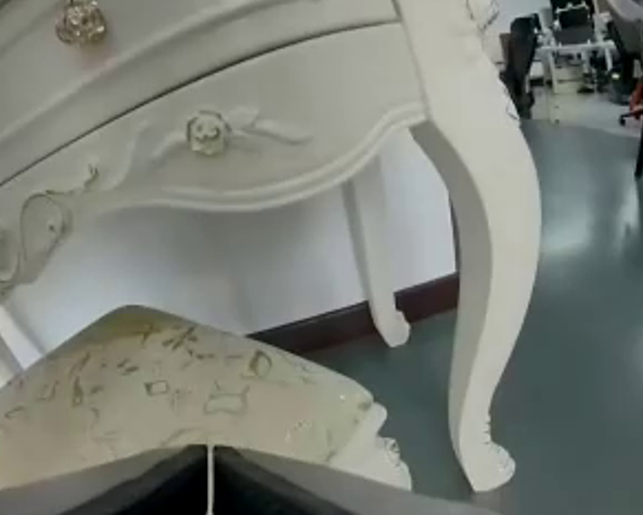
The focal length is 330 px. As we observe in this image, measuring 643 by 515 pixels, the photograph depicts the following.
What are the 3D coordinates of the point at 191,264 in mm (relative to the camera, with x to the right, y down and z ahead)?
(-275, 12, 675)

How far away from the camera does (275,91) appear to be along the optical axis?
0.189 m

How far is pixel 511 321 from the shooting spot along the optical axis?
0.325 m

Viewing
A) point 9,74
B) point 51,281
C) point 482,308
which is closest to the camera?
point 9,74

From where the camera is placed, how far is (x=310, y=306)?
0.782 meters

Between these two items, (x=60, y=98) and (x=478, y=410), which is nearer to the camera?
(x=60, y=98)

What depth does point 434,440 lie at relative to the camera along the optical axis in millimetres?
587

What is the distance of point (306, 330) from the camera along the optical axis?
30.88 inches

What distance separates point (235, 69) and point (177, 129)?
0.163 feet

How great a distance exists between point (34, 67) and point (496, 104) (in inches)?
12.80

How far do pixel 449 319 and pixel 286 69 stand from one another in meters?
0.782

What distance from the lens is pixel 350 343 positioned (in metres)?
0.813

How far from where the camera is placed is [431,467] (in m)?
0.541

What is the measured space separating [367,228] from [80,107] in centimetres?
52.7

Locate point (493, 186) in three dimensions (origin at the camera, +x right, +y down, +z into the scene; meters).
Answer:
(0.136, -0.055, 0.264)

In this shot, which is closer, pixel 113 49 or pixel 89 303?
pixel 113 49

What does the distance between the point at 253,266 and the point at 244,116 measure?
54.0 centimetres

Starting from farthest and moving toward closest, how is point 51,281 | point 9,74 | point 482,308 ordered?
point 51,281 > point 482,308 > point 9,74

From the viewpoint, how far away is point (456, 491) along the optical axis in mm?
496

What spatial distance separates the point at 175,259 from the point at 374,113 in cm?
57.2

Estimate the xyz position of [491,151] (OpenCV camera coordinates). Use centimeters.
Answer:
(13.2, -8.0, 25.5)

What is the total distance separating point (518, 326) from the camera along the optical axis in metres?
0.329
